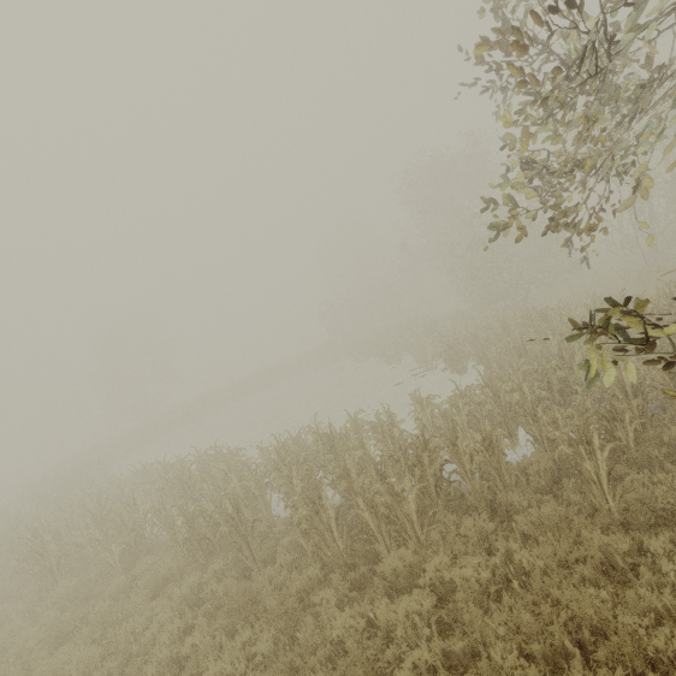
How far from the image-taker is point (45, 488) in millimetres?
23005

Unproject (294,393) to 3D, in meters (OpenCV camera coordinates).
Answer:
(-3.43, 4.38, 31.39)

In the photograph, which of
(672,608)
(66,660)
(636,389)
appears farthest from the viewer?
(66,660)

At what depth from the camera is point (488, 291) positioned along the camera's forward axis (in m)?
23.6

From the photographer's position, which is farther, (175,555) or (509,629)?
(175,555)

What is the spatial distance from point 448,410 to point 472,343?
306 inches

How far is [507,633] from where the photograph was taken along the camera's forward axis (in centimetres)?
479

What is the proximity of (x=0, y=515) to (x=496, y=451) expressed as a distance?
24716 mm

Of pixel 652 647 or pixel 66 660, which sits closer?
pixel 652 647

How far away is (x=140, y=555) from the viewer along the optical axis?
11.6 meters

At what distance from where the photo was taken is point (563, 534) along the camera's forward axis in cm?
575

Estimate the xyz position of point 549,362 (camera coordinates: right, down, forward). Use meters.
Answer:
(4.95, 0.55, 8.80)

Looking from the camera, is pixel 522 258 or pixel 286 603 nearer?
pixel 286 603

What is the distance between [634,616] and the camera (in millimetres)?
4241

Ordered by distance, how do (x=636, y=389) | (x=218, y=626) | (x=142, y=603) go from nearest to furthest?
1. (x=636, y=389)
2. (x=218, y=626)
3. (x=142, y=603)

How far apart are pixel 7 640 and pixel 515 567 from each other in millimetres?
11480

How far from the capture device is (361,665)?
512cm

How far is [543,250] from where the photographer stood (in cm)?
2490

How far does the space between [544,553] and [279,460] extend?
7.62 metres

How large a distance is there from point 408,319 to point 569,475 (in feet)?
75.6
